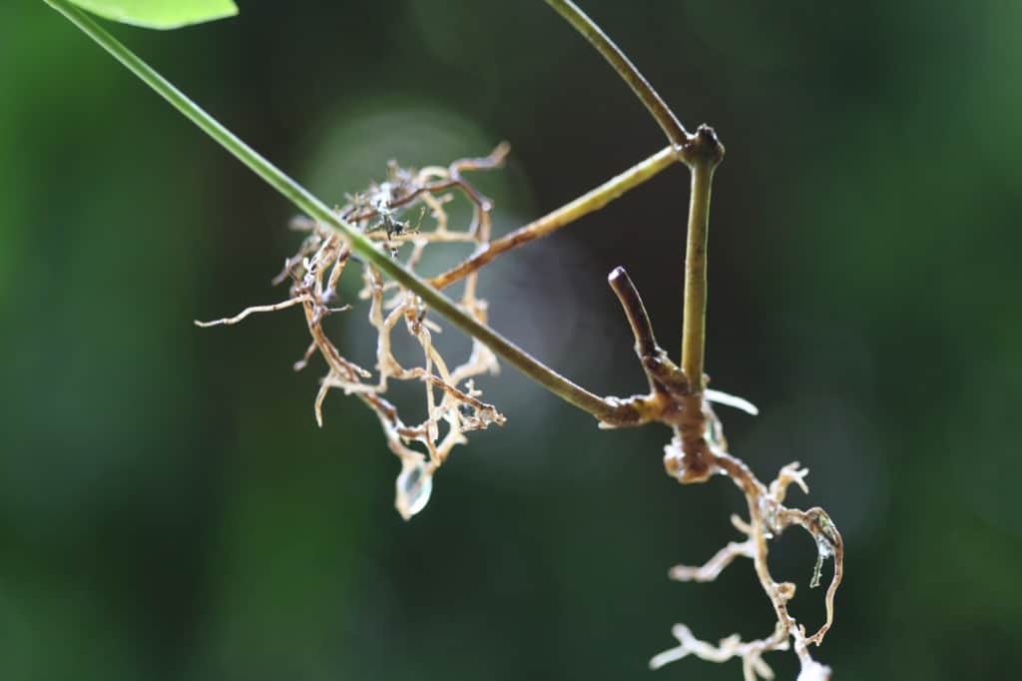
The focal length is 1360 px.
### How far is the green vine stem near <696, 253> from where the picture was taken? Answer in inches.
about 4.2 inches

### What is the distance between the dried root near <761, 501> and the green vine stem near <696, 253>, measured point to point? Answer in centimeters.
about 2.1 centimeters

